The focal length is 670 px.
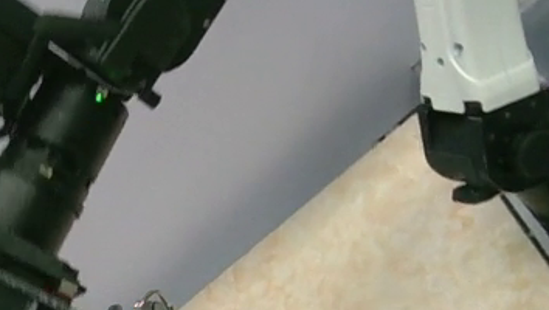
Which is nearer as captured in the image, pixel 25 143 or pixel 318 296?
pixel 25 143

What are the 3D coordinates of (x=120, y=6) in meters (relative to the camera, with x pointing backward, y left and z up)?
(-0.363, 0.084, 0.080)

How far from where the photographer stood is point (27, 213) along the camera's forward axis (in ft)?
1.103

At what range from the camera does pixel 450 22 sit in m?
0.495

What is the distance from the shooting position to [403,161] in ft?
2.579

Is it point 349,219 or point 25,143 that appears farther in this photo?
point 349,219

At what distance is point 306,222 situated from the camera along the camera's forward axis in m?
0.847

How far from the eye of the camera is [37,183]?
0.343 meters

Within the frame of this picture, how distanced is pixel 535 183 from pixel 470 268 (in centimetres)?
13.1

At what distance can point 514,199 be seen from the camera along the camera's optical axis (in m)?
0.649

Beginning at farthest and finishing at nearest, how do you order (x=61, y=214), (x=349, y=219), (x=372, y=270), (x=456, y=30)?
(x=349, y=219), (x=372, y=270), (x=456, y=30), (x=61, y=214)

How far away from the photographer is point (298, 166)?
35.94 inches

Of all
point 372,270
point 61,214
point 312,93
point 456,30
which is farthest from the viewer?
point 312,93

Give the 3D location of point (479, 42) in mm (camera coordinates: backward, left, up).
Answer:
(-492, -132, 72)

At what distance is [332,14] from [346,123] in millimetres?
145

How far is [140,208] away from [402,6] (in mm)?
409

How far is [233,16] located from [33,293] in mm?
544

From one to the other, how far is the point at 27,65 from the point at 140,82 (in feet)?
0.204

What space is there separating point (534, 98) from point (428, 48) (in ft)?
0.258

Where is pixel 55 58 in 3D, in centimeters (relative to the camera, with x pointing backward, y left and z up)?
(-36.6, 12.2, 5.5)

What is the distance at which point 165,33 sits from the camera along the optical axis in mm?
365

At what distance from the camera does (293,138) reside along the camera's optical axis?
0.891m

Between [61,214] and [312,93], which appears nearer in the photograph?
[61,214]
